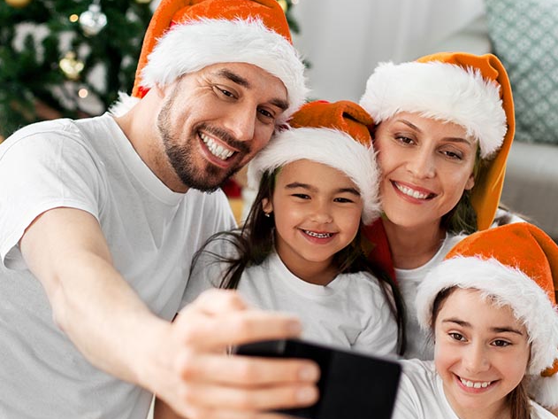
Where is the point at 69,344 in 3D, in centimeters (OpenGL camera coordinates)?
(-33, -21, -132)

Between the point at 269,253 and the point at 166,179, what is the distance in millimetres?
258

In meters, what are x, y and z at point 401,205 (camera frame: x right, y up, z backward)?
(0.23, 0.01, -1.54)

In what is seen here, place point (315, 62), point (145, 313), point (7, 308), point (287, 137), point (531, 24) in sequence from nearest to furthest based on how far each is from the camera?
point (145, 313), point (7, 308), point (287, 137), point (531, 24), point (315, 62)

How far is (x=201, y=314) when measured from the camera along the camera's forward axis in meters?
0.67

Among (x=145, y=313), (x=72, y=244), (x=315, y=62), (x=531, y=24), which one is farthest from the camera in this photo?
(x=315, y=62)

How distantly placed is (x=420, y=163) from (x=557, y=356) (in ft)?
1.37

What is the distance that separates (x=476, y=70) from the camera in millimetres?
1611

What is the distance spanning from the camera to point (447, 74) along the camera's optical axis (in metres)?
1.58

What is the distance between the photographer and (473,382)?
134cm

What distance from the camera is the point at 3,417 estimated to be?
1.28m

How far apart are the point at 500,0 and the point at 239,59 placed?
6.46 feet

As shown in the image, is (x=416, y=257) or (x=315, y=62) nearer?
(x=416, y=257)

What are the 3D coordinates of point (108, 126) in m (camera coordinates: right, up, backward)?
(-0.29, 0.14, -1.42)

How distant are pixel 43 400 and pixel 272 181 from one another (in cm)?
57

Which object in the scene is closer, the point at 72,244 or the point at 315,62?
the point at 72,244

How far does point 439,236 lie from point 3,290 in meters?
0.87

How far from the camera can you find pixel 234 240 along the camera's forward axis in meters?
1.57

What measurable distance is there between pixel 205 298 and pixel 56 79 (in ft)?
7.64

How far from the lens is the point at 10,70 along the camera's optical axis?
2.75 meters

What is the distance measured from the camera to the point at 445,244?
1.66 m

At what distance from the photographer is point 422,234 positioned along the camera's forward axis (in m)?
1.66
